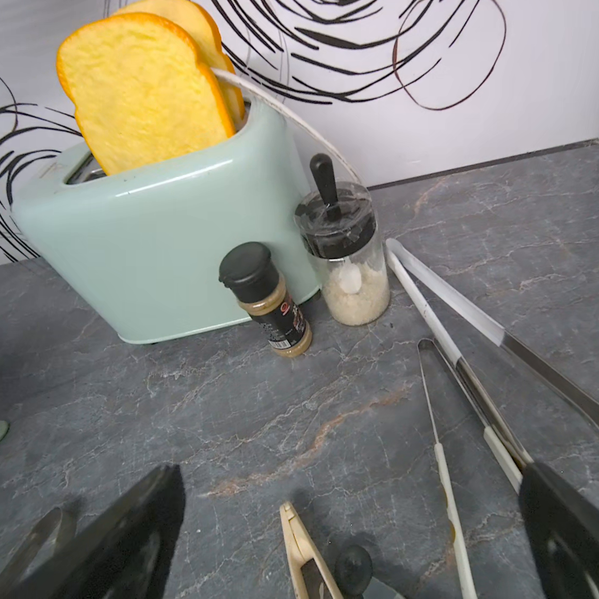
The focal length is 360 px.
Measuring horizontal pixel position from the image's left edge, is the spice jar at pixel (x=334, y=216) farther from that edge than the mint-green toaster at pixel (x=135, y=233)?
yes
If this shot were displayed mirrored, like a selfie preview, is the spice jar at pixel (x=334, y=216) on the right or left of the mint-green toaster at pixel (x=135, y=233)?
left
